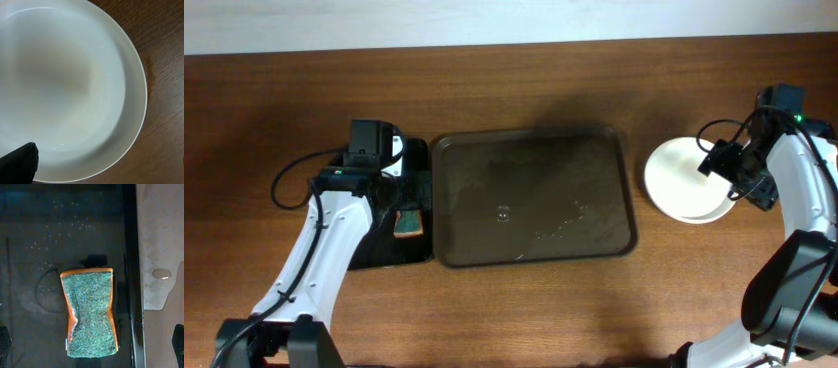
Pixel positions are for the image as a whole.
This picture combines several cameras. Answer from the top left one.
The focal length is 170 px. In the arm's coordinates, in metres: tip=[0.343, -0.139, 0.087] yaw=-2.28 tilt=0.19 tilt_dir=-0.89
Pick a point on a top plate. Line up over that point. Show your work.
Top plate: pixel (45, 87)
Where the gripper would land: (108, 102)
Gap right in the image ≈ -0.067 m
Gap up in the image ≈ 0.017 m
Image right, in the arm's axes = (cos(yaw), sin(yaw)) = (cos(-2.28), sin(-2.28)) = (-0.651, -0.759)
Image up, in the arm's axes = (-sin(yaw), cos(yaw)) = (0.759, -0.651)
Move = gap right × image right + gap up × image up = -0.067 × (-0.651, -0.759) + 0.017 × (0.759, -0.651) = (0.057, 0.040) m
New position = tip + move = (0.343, -0.139) + (0.057, 0.040) = (0.400, -0.099) m
Distance to move = √(0.057² + 0.040²) = 0.070 m
Already lined up (within 0.02 m)? 0.070 ≥ 0.02, so no
